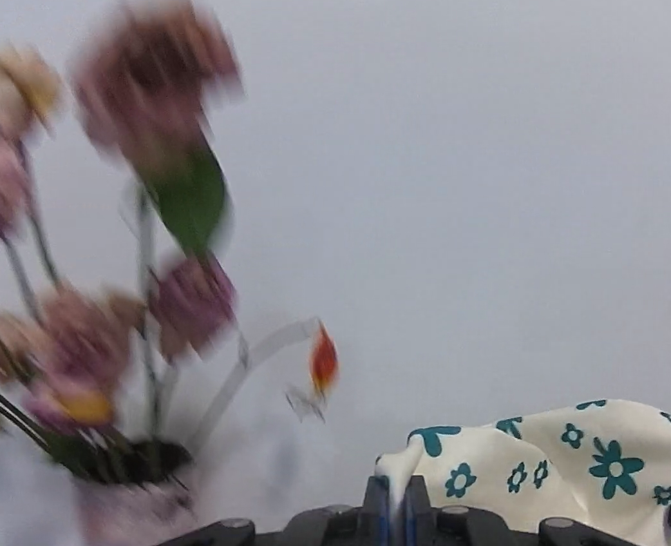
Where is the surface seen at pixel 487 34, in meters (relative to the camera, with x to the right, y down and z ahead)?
(0.162, -0.286, 0.491)

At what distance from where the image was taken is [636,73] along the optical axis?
0.499 m

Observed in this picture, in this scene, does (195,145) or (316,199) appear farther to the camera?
(316,199)

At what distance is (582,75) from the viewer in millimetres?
498

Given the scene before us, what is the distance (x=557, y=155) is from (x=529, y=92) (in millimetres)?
81

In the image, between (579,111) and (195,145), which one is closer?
(195,145)

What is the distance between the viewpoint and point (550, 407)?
1.628ft

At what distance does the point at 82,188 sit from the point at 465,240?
1.353 ft

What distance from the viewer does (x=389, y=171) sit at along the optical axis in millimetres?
492

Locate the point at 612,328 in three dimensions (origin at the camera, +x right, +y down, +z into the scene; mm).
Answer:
(328, 54, 501)

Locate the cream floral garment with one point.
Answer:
[574, 475]

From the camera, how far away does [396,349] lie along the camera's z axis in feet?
1.606

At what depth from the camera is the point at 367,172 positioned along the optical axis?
491 mm

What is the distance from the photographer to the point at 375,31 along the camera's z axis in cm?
48.6

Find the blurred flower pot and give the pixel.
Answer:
(131,488)

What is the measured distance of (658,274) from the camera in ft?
1.657

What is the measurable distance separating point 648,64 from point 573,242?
0.291 metres

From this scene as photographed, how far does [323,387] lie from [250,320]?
102 mm
